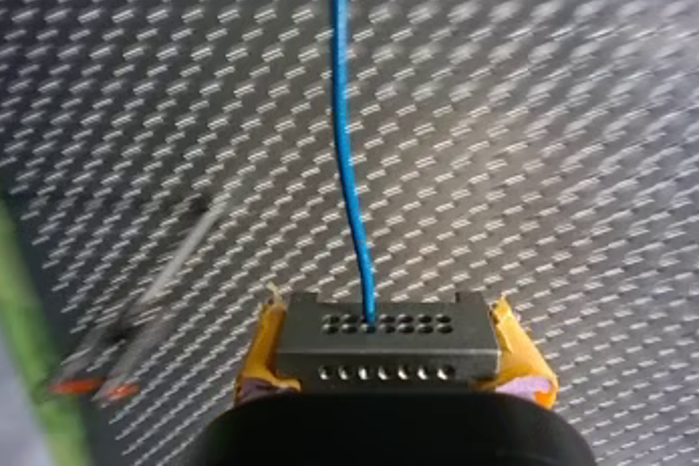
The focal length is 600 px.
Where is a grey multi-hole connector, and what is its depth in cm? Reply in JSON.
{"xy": [430, 347], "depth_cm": 11.1}
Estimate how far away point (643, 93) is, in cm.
31.0
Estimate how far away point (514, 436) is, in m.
0.076
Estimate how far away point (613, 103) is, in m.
0.315
